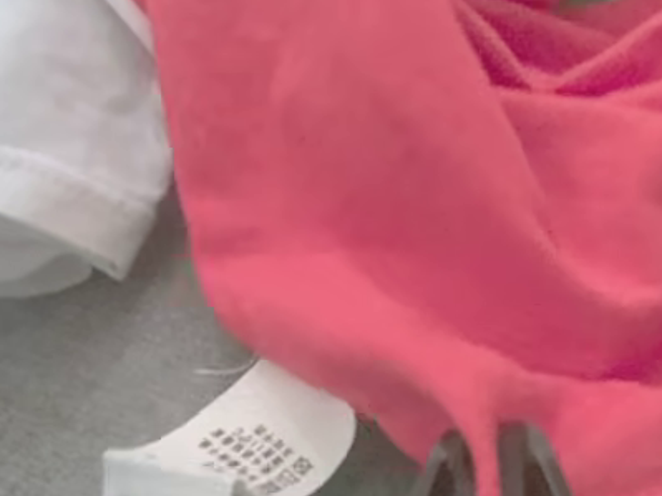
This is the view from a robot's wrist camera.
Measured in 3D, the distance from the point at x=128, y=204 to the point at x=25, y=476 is 5.4 cm.
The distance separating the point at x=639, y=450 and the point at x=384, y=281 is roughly 5.1 cm.
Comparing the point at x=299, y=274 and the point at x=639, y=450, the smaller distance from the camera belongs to the point at x=639, y=450.
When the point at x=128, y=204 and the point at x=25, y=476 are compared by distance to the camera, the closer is the point at x=25, y=476.
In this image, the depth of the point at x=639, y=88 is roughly 15.6 cm.
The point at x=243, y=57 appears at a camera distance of 16.5 cm.
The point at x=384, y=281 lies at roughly 13.8 cm from the camera.
